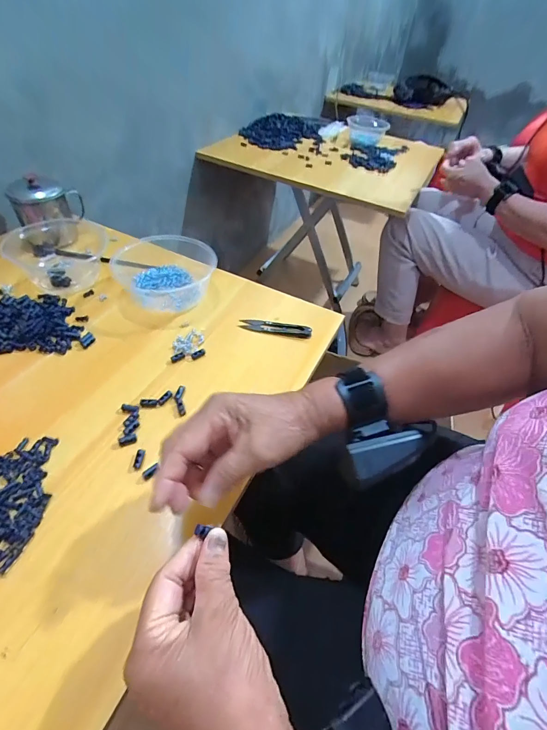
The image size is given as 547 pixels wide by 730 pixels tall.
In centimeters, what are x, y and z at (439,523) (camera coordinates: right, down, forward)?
(12.7, 12.1, 26.8)

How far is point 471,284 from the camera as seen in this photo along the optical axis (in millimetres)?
869

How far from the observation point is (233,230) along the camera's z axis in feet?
3.83

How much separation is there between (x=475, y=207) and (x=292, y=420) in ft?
3.17

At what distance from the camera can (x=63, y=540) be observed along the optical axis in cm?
30.1

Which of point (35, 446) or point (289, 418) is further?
point (35, 446)

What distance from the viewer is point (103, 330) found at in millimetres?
470

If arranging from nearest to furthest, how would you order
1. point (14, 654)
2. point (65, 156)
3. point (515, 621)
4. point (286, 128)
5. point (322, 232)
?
point (515, 621), point (14, 654), point (65, 156), point (286, 128), point (322, 232)

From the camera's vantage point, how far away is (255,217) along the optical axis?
121.5 cm

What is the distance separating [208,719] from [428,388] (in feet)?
0.83

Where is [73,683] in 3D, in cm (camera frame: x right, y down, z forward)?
(-14.0, 22.2, 24.4)

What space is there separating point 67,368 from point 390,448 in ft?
1.24

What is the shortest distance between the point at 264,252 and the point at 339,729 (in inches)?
51.97

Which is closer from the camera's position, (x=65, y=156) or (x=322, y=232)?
(x=65, y=156)

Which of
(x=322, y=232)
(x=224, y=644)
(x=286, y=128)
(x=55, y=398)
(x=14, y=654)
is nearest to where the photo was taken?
(x=224, y=644)

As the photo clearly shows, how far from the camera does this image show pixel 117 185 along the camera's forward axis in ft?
2.71

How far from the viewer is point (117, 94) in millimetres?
664

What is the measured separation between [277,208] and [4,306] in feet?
3.96

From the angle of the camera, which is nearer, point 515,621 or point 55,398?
point 515,621

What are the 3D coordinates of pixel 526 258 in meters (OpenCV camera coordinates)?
(0.598, -0.251, 0.827)

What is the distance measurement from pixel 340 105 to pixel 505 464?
1731mm

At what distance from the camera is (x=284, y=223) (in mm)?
1537

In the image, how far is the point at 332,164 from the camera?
3.168 ft
